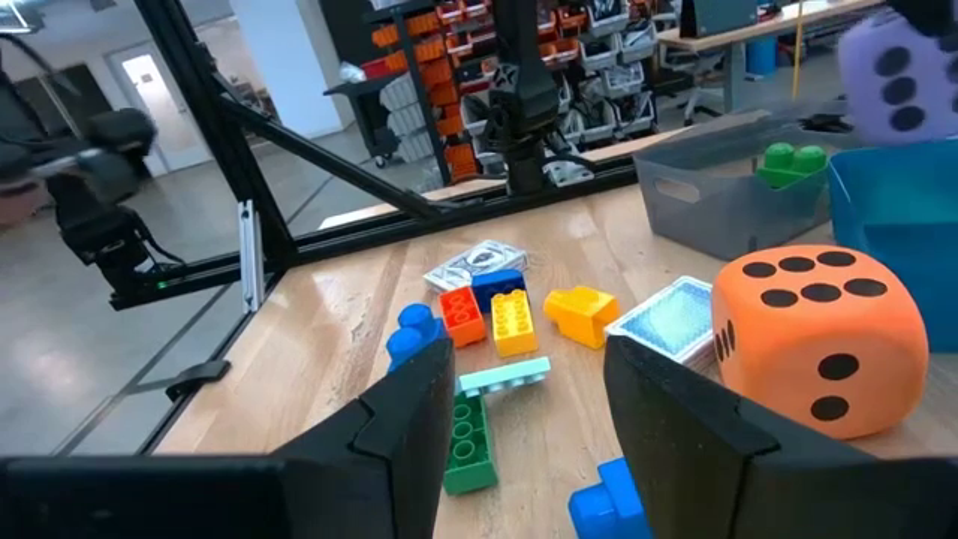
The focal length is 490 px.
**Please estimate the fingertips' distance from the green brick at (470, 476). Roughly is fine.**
19cm.

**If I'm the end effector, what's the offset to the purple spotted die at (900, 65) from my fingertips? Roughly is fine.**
Right: 25cm, up: 7cm, forward: 23cm.

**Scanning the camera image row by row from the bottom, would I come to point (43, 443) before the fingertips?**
Yes.

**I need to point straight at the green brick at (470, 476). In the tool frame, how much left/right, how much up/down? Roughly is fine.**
Left: 2cm, down: 15cm.

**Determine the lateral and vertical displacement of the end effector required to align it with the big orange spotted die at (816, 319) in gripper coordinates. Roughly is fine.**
Right: 15cm, down: 5cm.

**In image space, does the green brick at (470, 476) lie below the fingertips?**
Yes.

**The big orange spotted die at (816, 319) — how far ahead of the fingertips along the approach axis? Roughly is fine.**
11cm.

